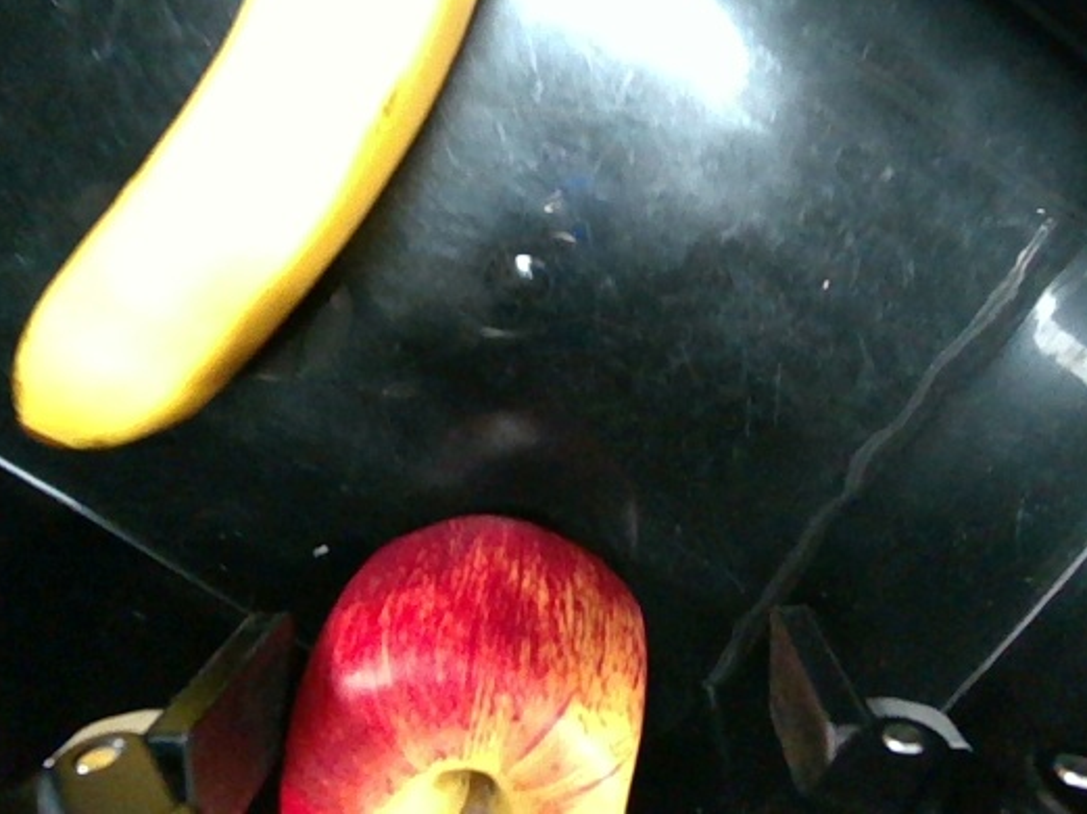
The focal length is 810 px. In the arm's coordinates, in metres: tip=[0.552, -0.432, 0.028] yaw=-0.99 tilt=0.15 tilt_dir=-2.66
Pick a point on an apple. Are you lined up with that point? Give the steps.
Apple: pixel (466, 668)
Spot straight below the gripper: (537, 627)
Error right in the picture ≈ -0.010 m
Error up in the picture ≈ 0.008 m (measured parallel to the ground, though from here the point appears below the landing spot)
Picture right, in the arm's axes = (cos(yaw), sin(yaw)) = (cos(-0.99), sin(-0.99)) = (0.549, -0.836)
Picture up, in the arm's axes = (-sin(yaw), cos(yaw)) = (0.836, 0.549)
Move = error right × picture right + error up × picture up = -0.010 × (0.549, -0.836) + 0.008 × (0.836, 0.549) = (0.001, 0.013) m
Target = tip + move = (0.552, -0.432) + (0.001, 0.013) = (0.553, -0.419) m
Length of the move = √(0.001² + 0.013²) = 0.013 m
Lined up (within 0.02 m)? 0.013 < 0.02, so yes
